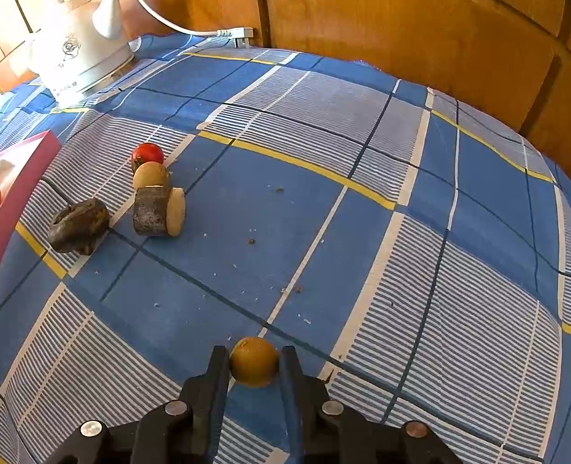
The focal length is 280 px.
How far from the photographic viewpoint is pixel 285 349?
0.357 ft

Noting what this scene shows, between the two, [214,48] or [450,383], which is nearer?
[450,383]

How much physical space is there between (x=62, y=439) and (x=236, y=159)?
0.222 m

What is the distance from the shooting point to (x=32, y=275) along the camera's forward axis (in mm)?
144

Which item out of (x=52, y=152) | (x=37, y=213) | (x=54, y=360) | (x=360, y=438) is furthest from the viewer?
(x=52, y=152)

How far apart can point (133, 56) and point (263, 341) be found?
469mm

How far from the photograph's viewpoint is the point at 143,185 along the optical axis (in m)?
0.167

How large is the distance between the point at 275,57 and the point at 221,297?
30.9 cm

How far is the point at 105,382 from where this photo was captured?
112 mm

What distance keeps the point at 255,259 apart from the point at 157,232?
0.059 m

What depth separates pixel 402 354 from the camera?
4.99 inches

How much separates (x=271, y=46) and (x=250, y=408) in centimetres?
44.9

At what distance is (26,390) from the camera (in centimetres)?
9.8

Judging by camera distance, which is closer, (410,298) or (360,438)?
(360,438)

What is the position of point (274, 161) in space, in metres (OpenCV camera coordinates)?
(-0.007, -0.051, 0.199)

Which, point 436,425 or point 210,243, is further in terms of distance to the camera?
point 210,243

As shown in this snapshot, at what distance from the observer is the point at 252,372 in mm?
109

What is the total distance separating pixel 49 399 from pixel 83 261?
96 millimetres

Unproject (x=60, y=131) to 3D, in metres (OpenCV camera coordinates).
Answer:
(-0.274, -0.145, 0.254)

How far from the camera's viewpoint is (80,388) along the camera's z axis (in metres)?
0.108

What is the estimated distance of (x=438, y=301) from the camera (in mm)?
143

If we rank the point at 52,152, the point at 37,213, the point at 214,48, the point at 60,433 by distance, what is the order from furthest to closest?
the point at 214,48 → the point at 52,152 → the point at 37,213 → the point at 60,433

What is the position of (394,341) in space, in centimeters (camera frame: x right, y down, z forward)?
(5.9, 5.5, 13.1)
